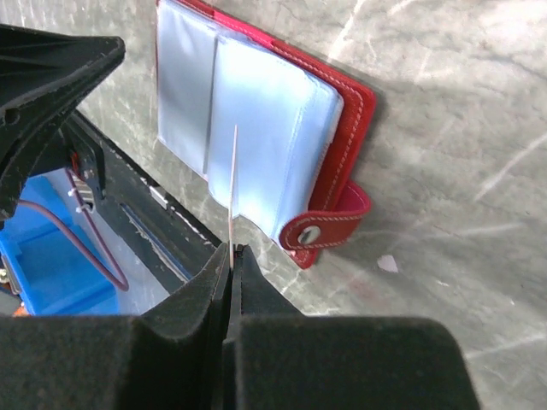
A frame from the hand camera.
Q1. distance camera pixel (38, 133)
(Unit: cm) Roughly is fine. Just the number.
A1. 20

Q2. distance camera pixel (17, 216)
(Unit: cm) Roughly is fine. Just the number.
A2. 57

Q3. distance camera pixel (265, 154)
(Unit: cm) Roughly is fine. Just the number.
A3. 19

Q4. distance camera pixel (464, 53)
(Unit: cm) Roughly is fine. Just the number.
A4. 12

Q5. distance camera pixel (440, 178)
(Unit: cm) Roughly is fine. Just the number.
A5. 14

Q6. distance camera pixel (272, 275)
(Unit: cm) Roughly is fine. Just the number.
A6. 24

